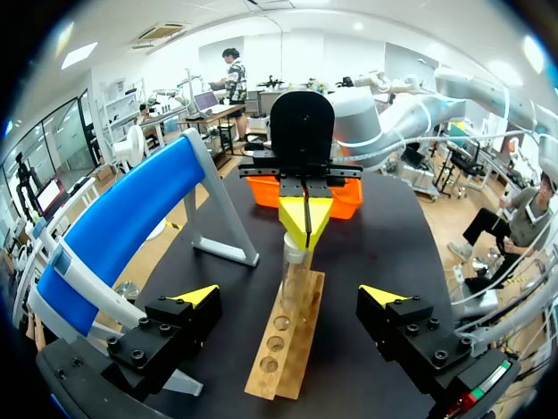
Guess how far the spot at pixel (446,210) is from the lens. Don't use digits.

One hundred sixty-five centimetres.

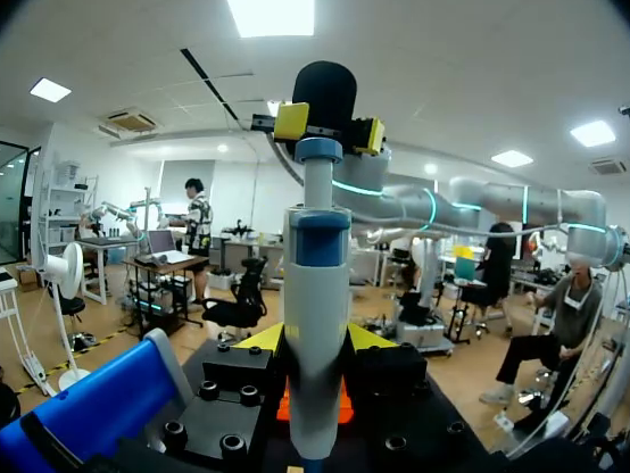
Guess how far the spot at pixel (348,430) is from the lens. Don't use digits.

Thirty-seven centimetres.

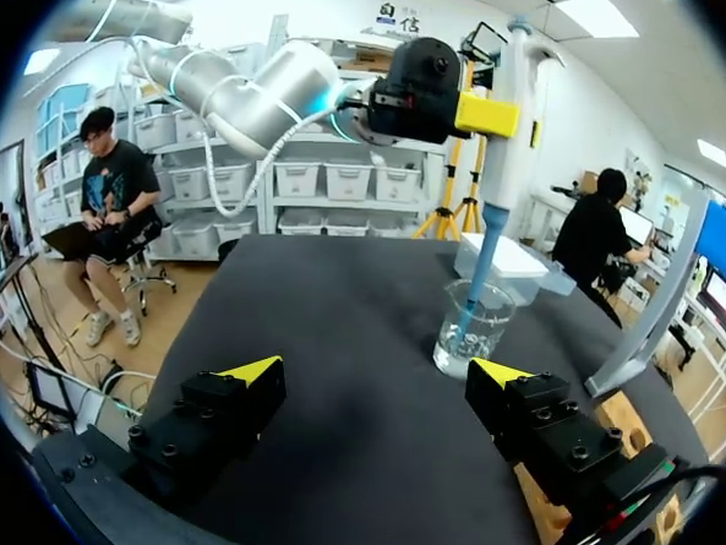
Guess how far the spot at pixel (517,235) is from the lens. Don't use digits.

Two hundred thirty-nine centimetres.

